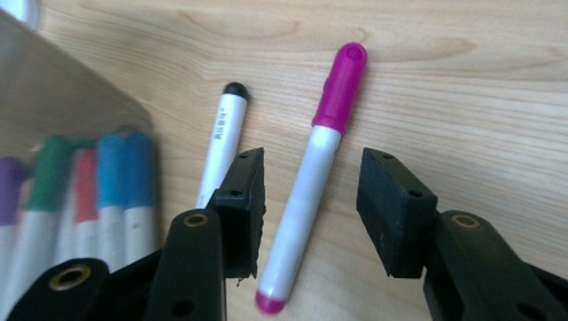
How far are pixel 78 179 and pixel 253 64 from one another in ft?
0.422

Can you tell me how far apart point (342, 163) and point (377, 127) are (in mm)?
25

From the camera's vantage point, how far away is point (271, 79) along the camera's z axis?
0.563 ft

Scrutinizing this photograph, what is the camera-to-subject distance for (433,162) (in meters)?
0.132

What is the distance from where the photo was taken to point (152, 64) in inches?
8.20

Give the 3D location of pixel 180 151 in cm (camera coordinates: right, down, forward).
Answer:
(-6.5, -0.5, 18.2)

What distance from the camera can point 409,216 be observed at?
7.3 cm

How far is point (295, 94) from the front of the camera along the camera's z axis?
0.538 ft

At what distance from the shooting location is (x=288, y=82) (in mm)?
167

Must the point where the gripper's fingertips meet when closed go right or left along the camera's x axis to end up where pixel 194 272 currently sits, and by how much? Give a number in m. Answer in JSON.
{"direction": "left", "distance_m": 0.025}

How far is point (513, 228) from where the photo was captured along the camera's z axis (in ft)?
0.384

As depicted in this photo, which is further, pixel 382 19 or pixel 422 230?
pixel 382 19

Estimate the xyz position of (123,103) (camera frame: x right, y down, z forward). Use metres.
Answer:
(-0.112, -0.040, 0.204)

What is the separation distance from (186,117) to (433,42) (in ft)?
0.480

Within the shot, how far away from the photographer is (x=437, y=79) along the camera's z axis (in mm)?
140

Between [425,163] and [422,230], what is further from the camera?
[425,163]

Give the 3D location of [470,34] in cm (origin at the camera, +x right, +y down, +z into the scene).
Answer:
(9.1, -6.1, 14.0)

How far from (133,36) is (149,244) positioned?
161 mm

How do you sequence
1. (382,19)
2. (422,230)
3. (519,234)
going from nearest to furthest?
(422,230), (519,234), (382,19)

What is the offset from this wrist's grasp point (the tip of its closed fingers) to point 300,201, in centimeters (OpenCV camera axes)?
(-0.1, 1.2, 2.2)

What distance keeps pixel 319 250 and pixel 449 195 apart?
0.208ft

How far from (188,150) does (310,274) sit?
0.103 metres

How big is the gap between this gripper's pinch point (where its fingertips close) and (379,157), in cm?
3.0

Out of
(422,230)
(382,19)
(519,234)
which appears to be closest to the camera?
(422,230)

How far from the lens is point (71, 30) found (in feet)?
0.826

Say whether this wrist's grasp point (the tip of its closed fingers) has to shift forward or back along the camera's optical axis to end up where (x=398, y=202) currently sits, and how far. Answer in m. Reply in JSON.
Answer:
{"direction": "back", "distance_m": 0.038}

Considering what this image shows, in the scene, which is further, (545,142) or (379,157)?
(545,142)
